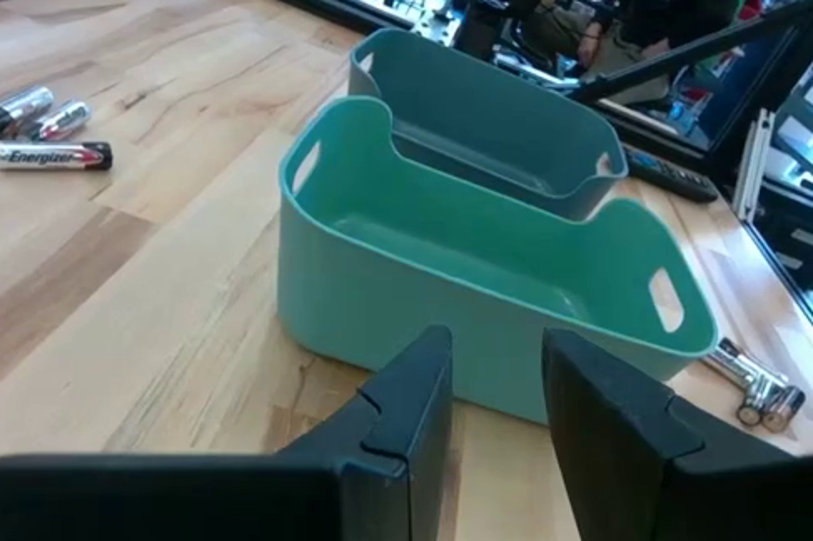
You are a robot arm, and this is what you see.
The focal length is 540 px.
- Would nudging the camera leftward bring the silvery battery located at (x=54, y=127) closer to the middle of the view?
- yes
- Is a rightward sweep from the image centre the one that risks meeting the dark cylindrical battery located at (x=20, y=156)?
- no
